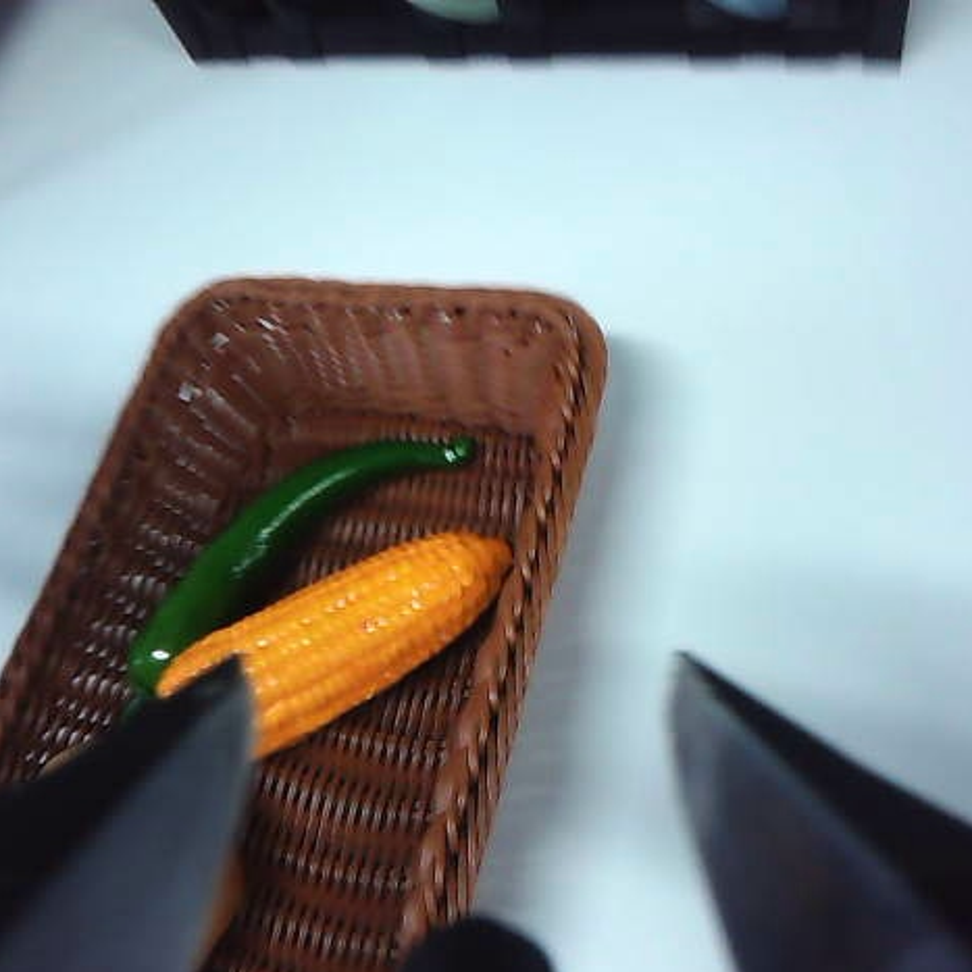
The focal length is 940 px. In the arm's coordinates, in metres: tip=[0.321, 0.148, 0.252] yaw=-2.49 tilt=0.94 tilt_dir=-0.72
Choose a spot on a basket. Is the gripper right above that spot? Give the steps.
Basket: pixel (267, 375)
Where the gripper would land: (638, 928)
Error right in the picture ≈ -0.142 m
Error up in the picture ≈ 0.226 m
Picture right, in the arm's axes = (cos(yaw), sin(yaw)) = (cos(-2.49), sin(-2.49)) = (-0.795, -0.606)
Picture up, in the arm's axes = (-sin(yaw), cos(yaw)) = (0.606, -0.795)
Move = error right · picture right + error up · picture up = -0.142 · (-0.795, -0.606) + 0.226 · (0.606, -0.795) = (0.250, -0.094) m
Goal = tip + move = (0.321, 0.148) + (0.250, -0.094) = (0.571, 0.054) m
Length of the move = √(0.250² + (-0.094)²) = 0.267 m
Lined up (within 0.02 m)? 0.267 ≥ 0.02, so no
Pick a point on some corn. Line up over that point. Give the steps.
Corn: pixel (323, 650)
Where the gripper would land: (638, 928)
Error right in the picture ≈ -0.095 m
Error up in the picture ≈ 0.082 m
Picture right, in the arm's axes = (cos(yaw), sin(yaw)) = (cos(-2.49), sin(-2.49)) = (-0.795, -0.606)
Picture up, in the arm's axes = (-sin(yaw), cos(yaw)) = (0.606, -0.795)
Move = error right · picture right + error up · picture up = -0.095 · (-0.795, -0.606) + 0.082 · (0.606, -0.795) = (0.125, -0.008) m
Goal = tip + move = (0.321, 0.148) + (0.125, -0.008) = (0.446, 0.140) m
Length of the move = √(0.125² + (-0.008)²) = 0.125 m
Lined up before the move (within 0.02 m)? 0.125 ≥ 0.02, so no
